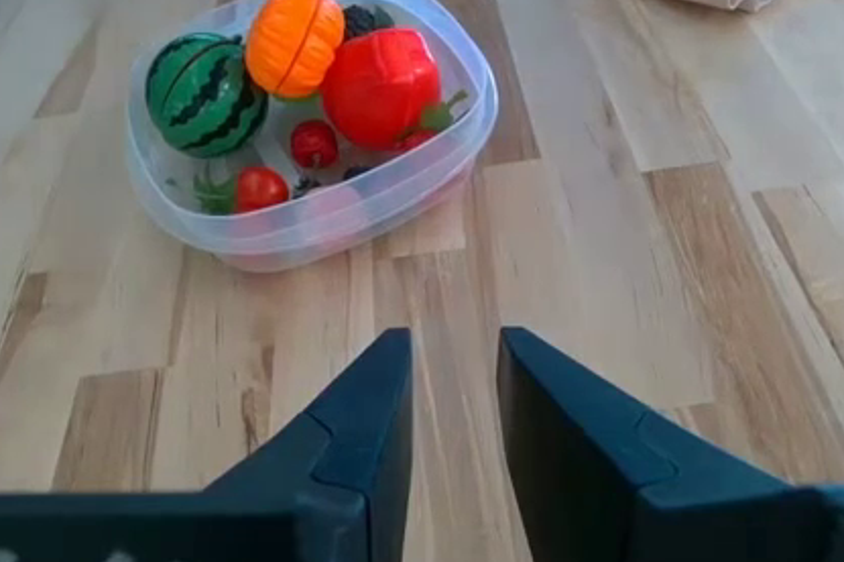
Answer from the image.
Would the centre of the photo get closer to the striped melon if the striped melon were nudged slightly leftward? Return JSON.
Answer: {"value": "no"}
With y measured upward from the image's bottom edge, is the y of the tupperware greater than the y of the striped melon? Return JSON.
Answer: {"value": "no"}
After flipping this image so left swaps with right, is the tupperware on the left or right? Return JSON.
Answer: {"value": "right"}
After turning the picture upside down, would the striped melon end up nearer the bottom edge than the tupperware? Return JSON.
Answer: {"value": "yes"}
